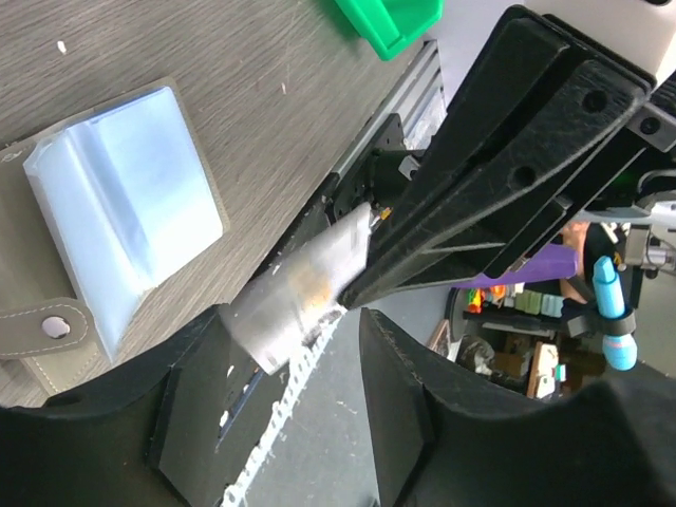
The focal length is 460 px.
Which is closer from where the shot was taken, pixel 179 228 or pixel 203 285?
pixel 179 228

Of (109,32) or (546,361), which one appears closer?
(109,32)

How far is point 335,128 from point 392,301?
0.257 metres

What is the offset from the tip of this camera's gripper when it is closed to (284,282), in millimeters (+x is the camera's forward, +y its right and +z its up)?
(5, -3, 9)

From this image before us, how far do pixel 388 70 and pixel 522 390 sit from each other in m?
3.088

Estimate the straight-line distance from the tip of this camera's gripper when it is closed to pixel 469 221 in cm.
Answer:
7.6

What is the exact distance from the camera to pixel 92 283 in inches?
7.41

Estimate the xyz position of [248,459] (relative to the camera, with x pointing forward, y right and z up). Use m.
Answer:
(0.357, -0.071, -0.165)

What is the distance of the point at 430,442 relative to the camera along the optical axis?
69 millimetres

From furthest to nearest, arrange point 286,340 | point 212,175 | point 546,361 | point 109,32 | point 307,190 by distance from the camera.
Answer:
point 546,361, point 307,190, point 212,175, point 109,32, point 286,340

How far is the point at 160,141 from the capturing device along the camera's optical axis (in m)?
0.242

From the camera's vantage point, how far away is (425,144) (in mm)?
684

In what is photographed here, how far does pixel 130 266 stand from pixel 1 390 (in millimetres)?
80

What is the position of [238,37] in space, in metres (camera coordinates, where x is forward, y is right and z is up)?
(0.313, -0.070, 0.151)

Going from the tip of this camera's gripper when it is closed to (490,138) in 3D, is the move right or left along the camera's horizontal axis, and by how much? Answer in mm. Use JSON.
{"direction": "right", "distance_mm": 72}

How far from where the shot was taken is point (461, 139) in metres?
0.178

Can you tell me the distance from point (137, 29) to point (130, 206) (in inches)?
3.93

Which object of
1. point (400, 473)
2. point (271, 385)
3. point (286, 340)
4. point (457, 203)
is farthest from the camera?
point (271, 385)

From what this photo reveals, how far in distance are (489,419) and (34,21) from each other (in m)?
0.243

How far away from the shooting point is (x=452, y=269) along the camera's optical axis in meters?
0.216

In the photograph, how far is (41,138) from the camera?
0.629 ft

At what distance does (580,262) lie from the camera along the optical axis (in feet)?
2.582

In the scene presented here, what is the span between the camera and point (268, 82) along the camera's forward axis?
34.9cm

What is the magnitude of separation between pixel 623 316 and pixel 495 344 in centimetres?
388.4

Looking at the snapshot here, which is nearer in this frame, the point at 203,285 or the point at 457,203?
the point at 457,203

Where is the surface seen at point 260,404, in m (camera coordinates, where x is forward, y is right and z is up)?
(0.365, -0.063, -0.122)

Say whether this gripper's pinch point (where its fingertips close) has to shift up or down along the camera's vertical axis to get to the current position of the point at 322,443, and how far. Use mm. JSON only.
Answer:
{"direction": "down", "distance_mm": 176}
